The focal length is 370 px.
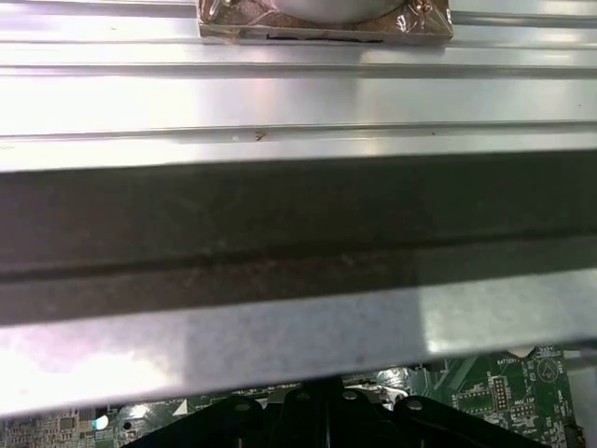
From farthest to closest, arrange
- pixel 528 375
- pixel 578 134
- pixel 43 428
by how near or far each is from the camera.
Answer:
pixel 578 134, pixel 528 375, pixel 43 428

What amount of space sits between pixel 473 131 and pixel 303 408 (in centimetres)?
21.0

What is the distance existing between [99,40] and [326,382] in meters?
0.218

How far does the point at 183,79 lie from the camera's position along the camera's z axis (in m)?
0.215

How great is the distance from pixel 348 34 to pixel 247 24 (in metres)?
0.062

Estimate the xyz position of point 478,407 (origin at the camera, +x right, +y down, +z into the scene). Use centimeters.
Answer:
(9.3, 9.1, 18.8)

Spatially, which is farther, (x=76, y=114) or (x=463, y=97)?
(x=463, y=97)

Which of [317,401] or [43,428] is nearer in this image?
[317,401]

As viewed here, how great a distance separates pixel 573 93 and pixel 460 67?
84mm

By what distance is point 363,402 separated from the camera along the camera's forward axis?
0.108 m

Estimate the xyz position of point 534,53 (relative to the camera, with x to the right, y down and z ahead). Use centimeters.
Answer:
(16.3, -12.1, 25.1)

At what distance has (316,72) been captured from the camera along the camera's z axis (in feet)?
0.751

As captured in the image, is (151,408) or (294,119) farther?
(294,119)

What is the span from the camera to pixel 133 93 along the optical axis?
0.210 metres

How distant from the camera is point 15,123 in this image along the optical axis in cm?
19.7

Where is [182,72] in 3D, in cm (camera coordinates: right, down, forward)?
(-6.7, -9.2, 21.5)

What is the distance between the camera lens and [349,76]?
23.2 cm

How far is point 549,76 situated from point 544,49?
0.019 m

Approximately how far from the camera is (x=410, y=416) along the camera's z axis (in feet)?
0.340

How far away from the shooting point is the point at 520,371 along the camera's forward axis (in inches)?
7.63

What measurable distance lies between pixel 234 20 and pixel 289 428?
0.702 feet

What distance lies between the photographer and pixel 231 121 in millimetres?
217

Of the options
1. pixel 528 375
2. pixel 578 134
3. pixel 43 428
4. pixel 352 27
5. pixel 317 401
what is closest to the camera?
pixel 317 401
